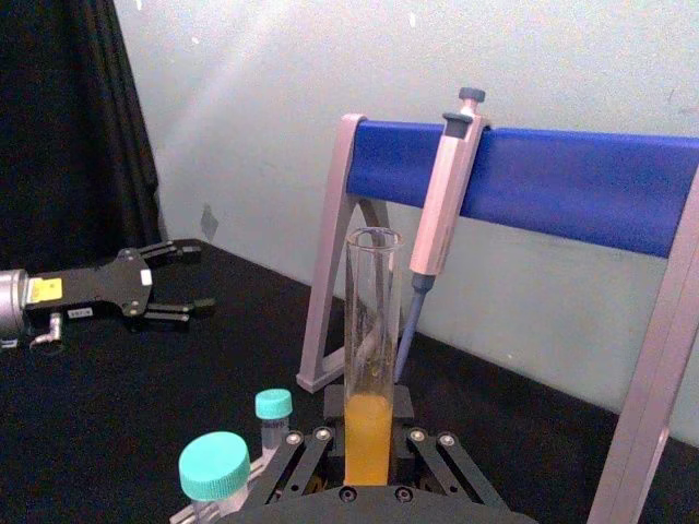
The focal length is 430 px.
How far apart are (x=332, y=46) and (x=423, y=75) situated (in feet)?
0.448

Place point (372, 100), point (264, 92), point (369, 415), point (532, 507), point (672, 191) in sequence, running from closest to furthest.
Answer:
point (369, 415) < point (672, 191) < point (532, 507) < point (372, 100) < point (264, 92)

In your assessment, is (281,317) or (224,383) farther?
(281,317)

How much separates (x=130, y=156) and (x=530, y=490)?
0.922 metres

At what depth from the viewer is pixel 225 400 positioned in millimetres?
430

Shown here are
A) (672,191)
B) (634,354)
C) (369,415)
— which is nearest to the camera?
(369,415)

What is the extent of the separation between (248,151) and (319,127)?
173 mm

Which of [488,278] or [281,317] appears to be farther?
[281,317]

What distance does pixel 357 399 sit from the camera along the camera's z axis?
13.2cm

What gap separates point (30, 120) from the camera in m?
0.808

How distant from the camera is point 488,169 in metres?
0.309

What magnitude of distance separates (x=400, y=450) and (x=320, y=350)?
0.985ft

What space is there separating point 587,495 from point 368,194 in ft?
0.975

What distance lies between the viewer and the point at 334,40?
0.513 m

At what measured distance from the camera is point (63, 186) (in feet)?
2.851

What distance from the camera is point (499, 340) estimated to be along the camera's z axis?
1.566 ft

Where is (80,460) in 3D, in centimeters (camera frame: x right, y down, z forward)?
(-22.4, 16.7, 35.8)

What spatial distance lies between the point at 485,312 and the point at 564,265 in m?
0.104

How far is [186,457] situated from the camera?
21.4 cm

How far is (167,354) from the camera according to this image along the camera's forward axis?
504 mm

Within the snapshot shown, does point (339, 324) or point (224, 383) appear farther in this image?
point (339, 324)

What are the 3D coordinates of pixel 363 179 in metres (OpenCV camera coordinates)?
(0.015, -0.074, 0.387)

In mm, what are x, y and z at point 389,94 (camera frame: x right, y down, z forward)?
(48, -190, 484)
